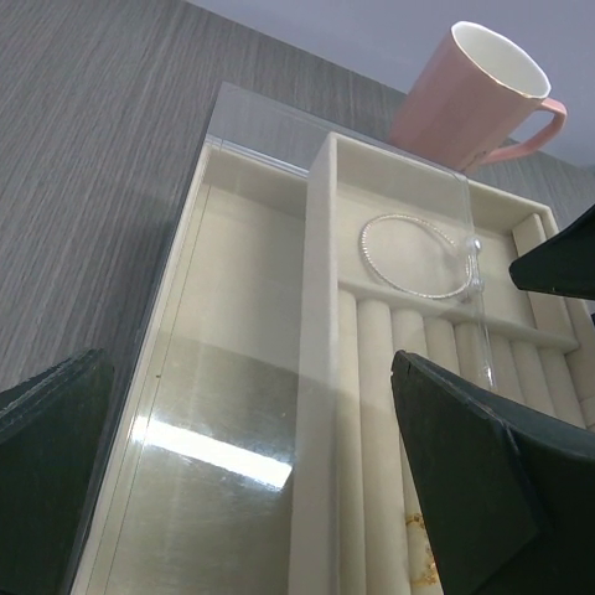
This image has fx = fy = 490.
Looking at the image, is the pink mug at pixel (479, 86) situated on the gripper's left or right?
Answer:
Right.
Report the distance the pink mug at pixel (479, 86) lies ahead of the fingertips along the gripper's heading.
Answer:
0.233 meters.
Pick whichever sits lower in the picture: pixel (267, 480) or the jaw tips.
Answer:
Pixel (267, 480).
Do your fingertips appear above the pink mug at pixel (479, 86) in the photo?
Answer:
No.
